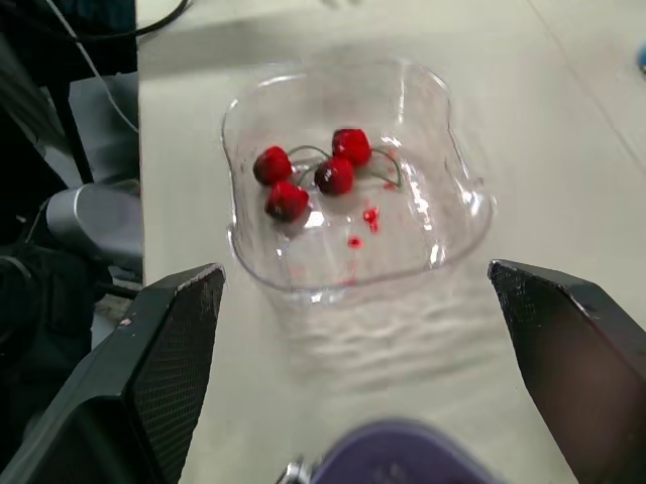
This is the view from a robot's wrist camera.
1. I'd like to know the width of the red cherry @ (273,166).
2.8 centimetres
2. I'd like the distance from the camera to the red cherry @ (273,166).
29.9 centimetres
